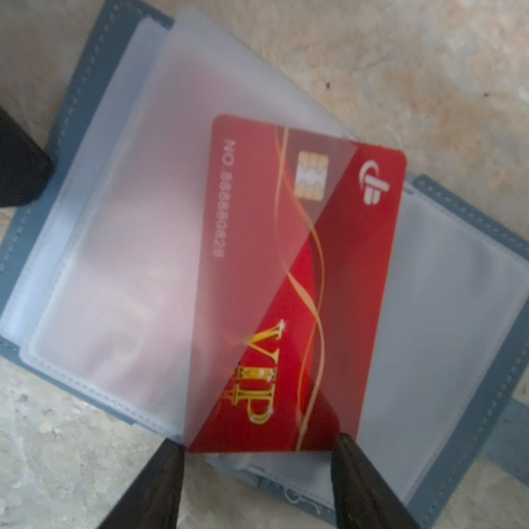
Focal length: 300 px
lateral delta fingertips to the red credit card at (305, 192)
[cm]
right by 1.5
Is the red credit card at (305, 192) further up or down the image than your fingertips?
up
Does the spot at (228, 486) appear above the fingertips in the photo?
no
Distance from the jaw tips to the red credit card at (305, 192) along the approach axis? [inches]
0.8
